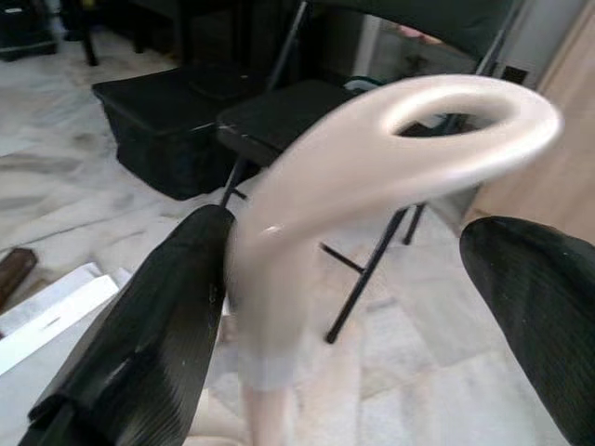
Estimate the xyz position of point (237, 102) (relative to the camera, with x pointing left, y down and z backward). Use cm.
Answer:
(17.6, -34.3, -112.5)

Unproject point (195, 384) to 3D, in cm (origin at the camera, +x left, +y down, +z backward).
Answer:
(2.0, 3.3, -7.4)

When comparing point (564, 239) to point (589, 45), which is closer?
point (564, 239)

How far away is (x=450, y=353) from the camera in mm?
886

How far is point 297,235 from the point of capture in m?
0.07

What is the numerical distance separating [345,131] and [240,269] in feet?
0.12

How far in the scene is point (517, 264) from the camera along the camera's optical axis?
76mm

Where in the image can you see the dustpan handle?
(372, 158)

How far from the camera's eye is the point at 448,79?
0.08m

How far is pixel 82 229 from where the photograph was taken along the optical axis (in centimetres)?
101.2

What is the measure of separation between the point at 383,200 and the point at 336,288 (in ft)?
3.06

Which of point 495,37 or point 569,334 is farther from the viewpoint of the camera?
point 495,37

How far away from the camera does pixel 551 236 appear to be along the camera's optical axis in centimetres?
7.4

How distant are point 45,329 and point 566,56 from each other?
4.386ft

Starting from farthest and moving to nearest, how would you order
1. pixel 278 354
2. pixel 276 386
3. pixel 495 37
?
pixel 495 37
pixel 276 386
pixel 278 354

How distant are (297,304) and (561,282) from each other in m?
0.05

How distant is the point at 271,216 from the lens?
7.2 cm

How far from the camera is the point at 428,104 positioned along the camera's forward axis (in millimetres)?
75
